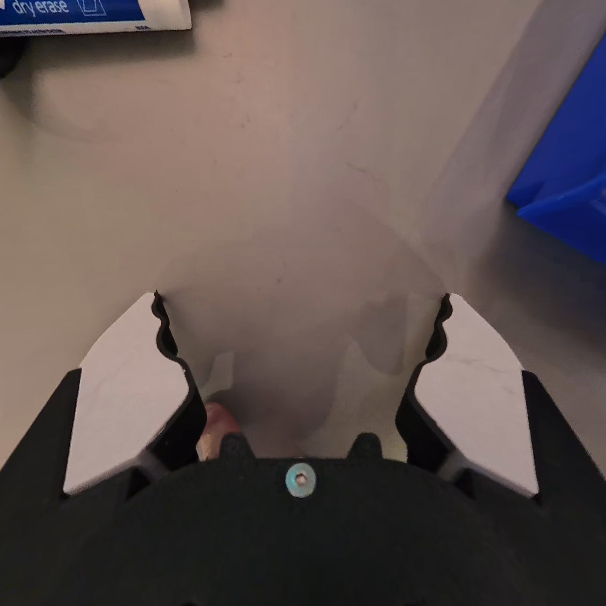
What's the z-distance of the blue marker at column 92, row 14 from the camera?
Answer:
The camera is 10.4cm from the blue marker at column 92, row 14.
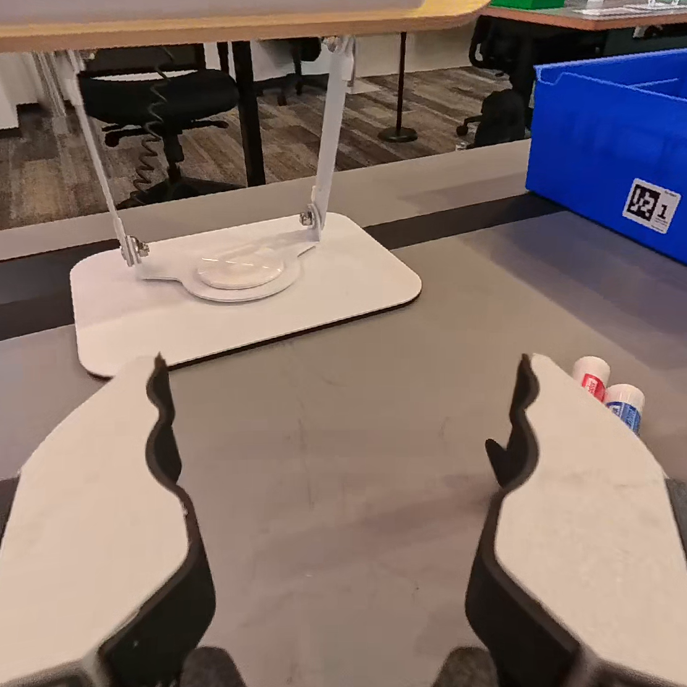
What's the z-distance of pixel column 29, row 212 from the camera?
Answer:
The camera is 235.2cm from pixel column 29, row 212.
